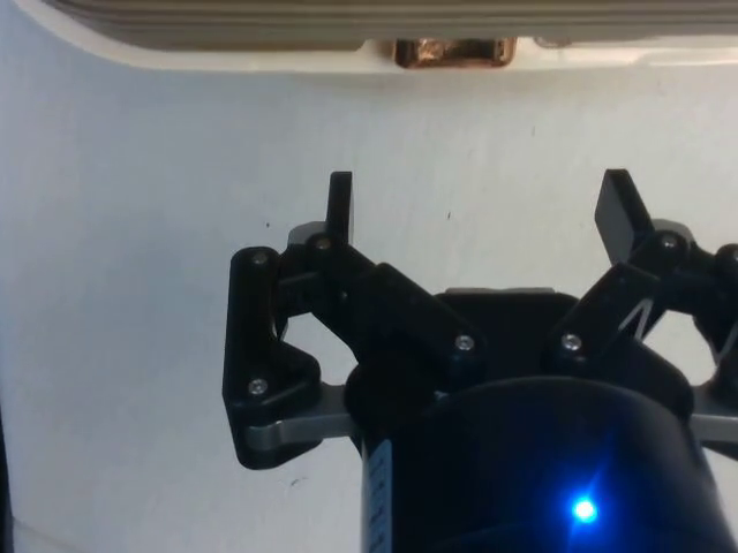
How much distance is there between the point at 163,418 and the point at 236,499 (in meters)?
0.093

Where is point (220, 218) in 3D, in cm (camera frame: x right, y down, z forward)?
(-9.6, -4.5, 45.0)

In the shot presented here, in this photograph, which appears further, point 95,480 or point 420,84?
point 95,480

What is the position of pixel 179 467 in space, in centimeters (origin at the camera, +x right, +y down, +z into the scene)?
(-14.8, 13.8, 54.5)

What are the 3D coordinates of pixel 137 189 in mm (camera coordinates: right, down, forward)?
(-146, -62, 442)

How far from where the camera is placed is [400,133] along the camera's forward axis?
16.70 inches

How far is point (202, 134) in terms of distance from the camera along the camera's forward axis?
16.75 inches

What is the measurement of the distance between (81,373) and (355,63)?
0.293 meters

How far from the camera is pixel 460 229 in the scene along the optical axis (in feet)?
1.484

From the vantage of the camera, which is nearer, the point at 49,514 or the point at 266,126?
the point at 266,126

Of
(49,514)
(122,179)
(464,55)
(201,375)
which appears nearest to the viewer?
(464,55)

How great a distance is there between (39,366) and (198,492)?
0.508 feet

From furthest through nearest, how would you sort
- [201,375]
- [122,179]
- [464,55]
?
1. [201,375]
2. [122,179]
3. [464,55]

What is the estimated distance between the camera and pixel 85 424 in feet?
1.727

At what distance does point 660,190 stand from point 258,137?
0.250m

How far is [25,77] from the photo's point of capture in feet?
1.352

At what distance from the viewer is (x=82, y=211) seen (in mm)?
449

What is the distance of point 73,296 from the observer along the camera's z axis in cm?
47.7

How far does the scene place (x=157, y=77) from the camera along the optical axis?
0.411 m

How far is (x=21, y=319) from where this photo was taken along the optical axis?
1.593 ft

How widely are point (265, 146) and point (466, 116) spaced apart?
12.3 centimetres

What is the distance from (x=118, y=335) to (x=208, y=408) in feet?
0.275

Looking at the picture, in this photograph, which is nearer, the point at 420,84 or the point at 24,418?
the point at 420,84
